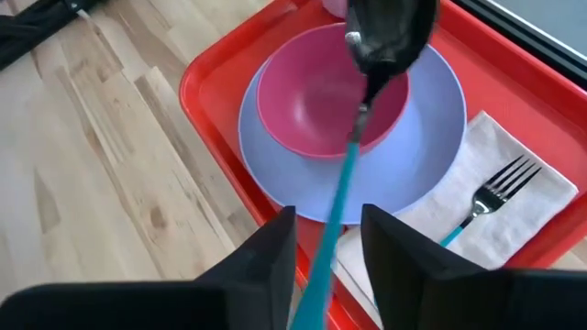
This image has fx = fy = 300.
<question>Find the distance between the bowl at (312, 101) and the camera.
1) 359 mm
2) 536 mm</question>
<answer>1)</answer>
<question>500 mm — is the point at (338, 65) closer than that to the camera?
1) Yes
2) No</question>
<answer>1)</answer>
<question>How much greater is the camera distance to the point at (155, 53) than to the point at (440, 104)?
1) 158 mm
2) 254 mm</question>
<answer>1)</answer>
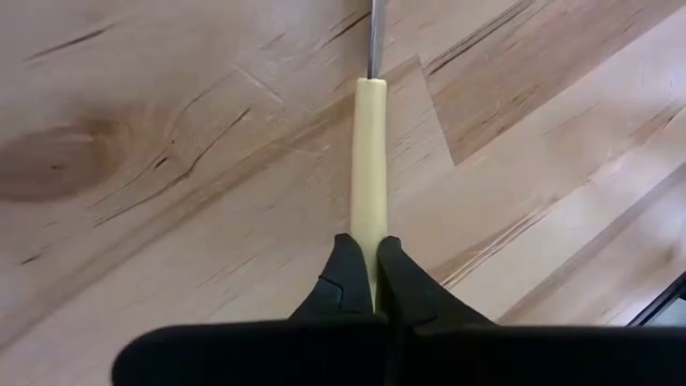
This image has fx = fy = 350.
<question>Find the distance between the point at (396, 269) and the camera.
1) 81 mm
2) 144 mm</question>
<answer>1)</answer>
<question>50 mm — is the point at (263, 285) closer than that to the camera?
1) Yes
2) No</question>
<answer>2)</answer>
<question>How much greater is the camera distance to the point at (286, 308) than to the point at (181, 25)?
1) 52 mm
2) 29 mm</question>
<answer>2)</answer>
